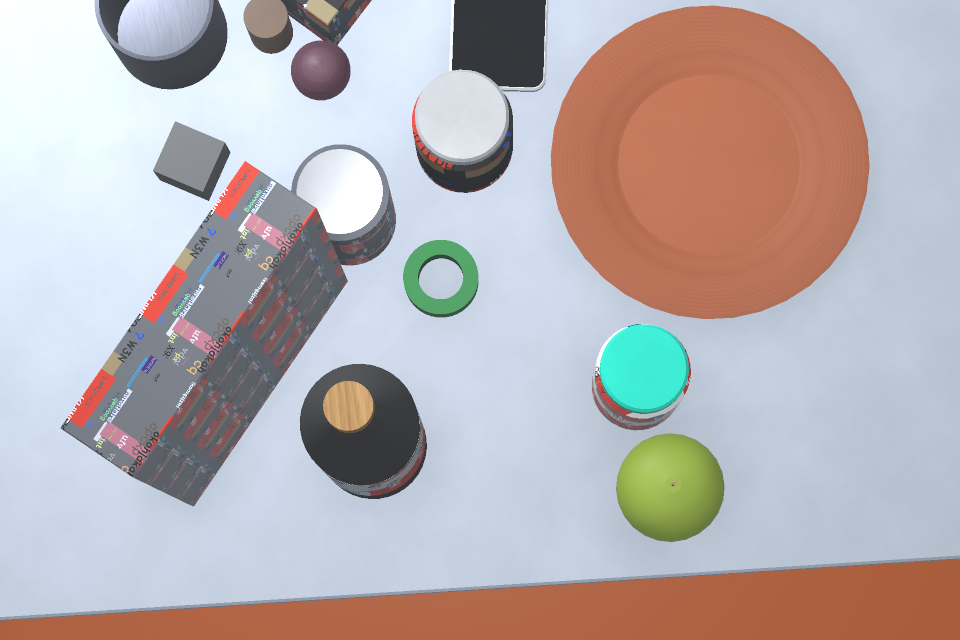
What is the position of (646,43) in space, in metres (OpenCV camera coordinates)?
(0.119, -0.198, 1.924)

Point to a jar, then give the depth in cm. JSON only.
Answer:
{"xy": [463, 131], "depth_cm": 181.6}

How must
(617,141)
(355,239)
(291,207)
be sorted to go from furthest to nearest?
(617,141) > (355,239) > (291,207)

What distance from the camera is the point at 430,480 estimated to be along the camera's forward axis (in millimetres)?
1899

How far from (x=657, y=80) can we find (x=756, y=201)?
4.43 inches

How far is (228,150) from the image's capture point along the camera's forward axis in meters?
1.918

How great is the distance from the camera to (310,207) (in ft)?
5.272

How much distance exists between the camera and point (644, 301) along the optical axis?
6.227 ft

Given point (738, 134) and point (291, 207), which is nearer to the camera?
point (291, 207)

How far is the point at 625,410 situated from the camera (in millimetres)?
1802

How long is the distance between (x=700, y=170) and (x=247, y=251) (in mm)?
439

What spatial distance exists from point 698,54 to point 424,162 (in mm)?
218

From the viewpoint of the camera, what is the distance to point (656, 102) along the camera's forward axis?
192.7 cm

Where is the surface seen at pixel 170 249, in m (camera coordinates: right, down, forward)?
(-0.222, -0.051, 1.922)

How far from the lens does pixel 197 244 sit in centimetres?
160.5

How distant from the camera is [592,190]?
1.913m

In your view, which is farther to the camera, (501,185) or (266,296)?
(501,185)

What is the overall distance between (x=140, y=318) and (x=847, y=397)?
55.7 cm
